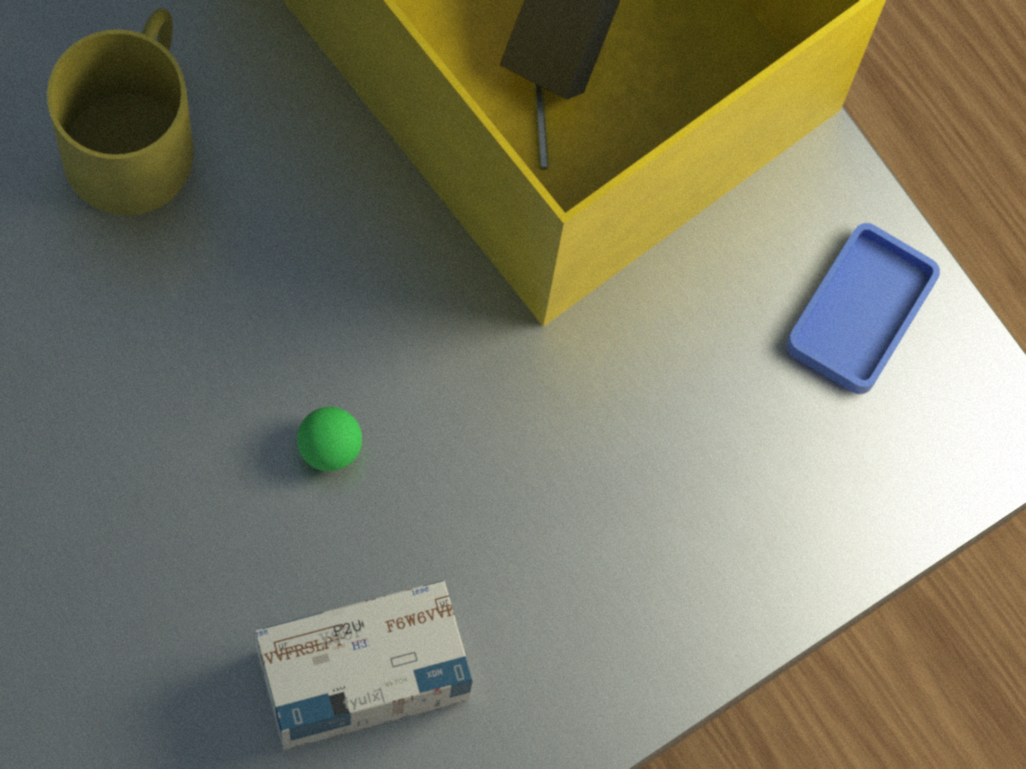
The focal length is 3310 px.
Guess how far the mug at <123, 115> is from the lens.
(A) 107 centimetres (B) 225 centimetres
(B) 225 centimetres
Depth to the ball at <329, 438>, please.
(A) 408 centimetres (B) 773 centimetres (C) 1464 centimetres (D) 216 centimetres
(D) 216 centimetres
depth check: the surface at <849, 103> vs the tray at <863, 308>, which is farther
(A) the tray at <863, 308> (B) the surface at <849, 103>
(B) the surface at <849, 103>
Could you estimate how far the surface at <30, 735> is from the camera?
(A) 148 centimetres (B) 214 centimetres
(B) 214 centimetres
